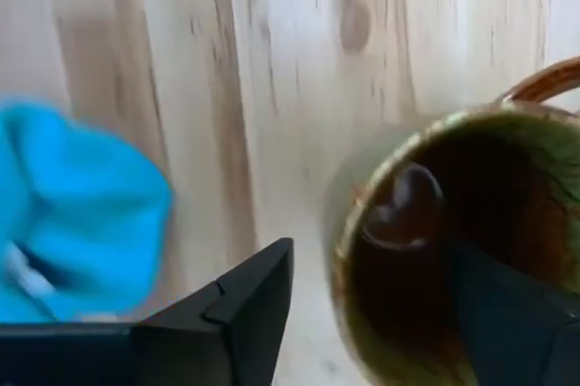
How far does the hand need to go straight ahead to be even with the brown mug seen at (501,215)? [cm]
4.7 centimetres.
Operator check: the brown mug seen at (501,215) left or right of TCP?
Right.
